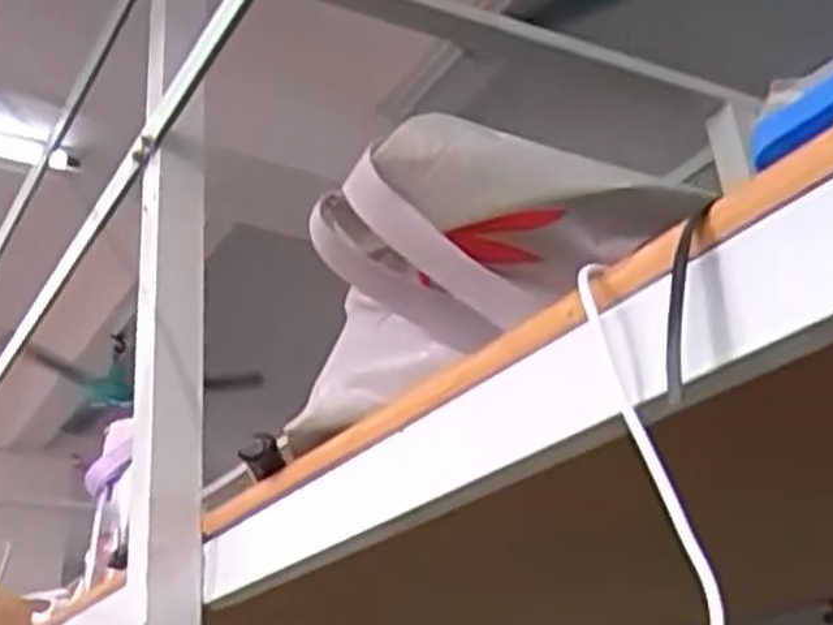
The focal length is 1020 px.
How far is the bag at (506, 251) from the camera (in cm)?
54.2
